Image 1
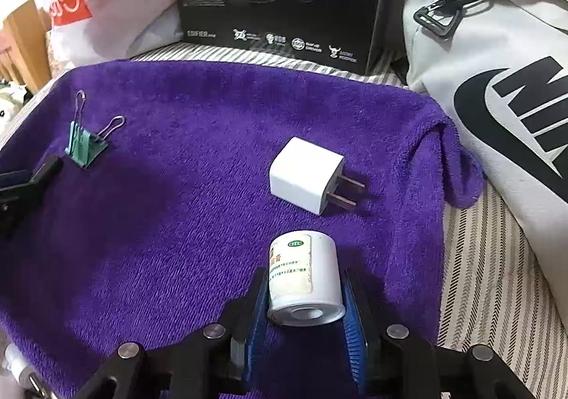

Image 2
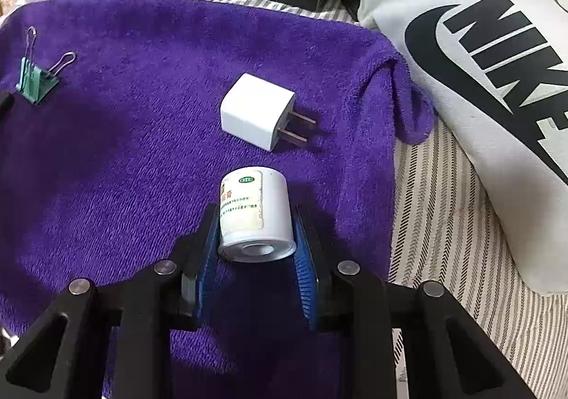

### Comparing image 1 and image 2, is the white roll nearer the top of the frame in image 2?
Yes

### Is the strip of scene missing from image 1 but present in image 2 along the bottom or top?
Bottom

